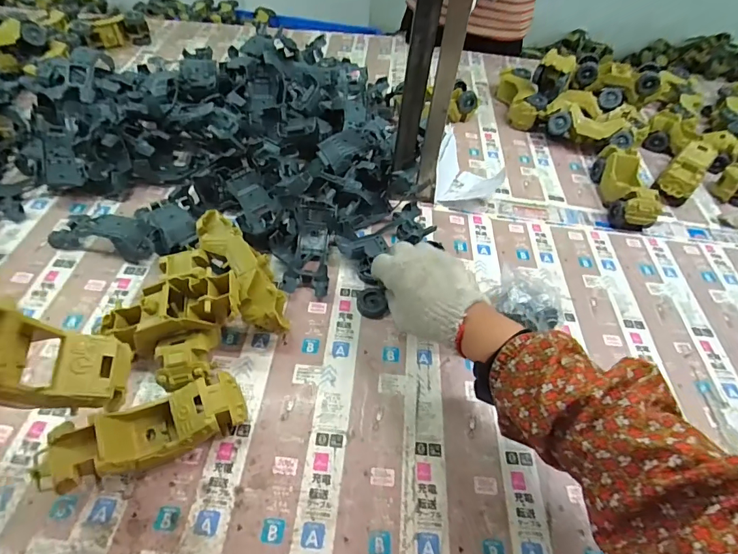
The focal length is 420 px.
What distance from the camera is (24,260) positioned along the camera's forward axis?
56.5cm

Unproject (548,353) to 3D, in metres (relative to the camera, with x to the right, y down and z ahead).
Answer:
(0.146, 0.062, 0.344)

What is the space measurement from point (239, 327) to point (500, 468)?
33.0cm

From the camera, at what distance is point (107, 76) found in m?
0.733

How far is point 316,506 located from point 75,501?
0.726 ft

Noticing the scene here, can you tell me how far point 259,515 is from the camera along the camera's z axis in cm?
38.6

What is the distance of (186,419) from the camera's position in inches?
15.64

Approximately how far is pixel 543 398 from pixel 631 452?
6.4 cm

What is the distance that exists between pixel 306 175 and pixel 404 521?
43.2 cm

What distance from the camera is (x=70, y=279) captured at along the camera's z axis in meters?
0.545

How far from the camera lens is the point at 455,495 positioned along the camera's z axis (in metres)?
0.409

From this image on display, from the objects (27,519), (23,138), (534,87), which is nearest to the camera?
(27,519)

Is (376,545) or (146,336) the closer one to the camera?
(376,545)

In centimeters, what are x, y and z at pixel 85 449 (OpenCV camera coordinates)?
(-24.6, 15.0, 36.6)

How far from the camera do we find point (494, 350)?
1.236ft

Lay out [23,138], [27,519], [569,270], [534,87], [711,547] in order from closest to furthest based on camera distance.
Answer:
[711,547]
[27,519]
[569,270]
[23,138]
[534,87]

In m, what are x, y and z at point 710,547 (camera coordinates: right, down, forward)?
(0.188, 0.149, 0.233)

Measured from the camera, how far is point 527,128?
82.9 cm

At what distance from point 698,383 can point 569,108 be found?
0.505 metres

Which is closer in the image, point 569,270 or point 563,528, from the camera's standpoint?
point 563,528

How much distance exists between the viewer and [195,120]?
66.6 centimetres

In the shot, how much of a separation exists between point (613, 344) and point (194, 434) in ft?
1.627

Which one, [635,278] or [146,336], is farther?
[635,278]
